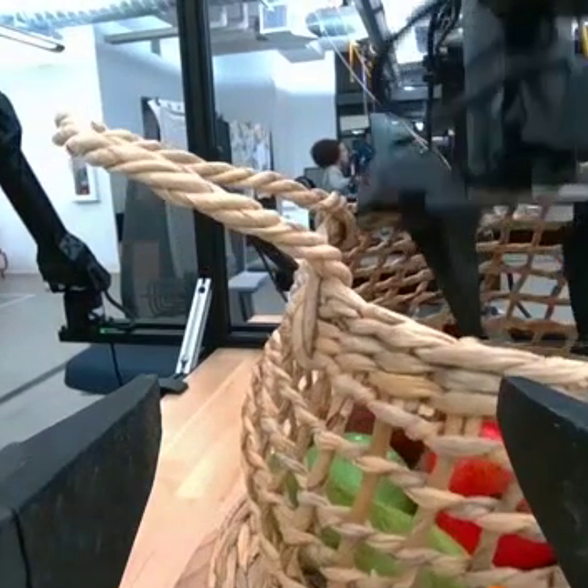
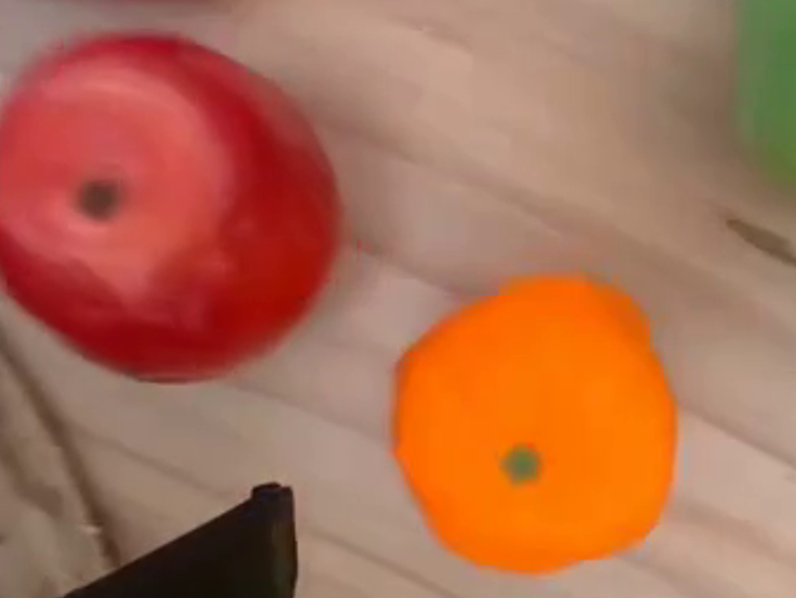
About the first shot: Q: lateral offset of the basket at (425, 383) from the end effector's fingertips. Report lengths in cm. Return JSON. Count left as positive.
{"left_cm": -2.9}

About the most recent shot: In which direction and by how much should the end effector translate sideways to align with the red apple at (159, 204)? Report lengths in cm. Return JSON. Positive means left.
{"left_cm": 7.6}

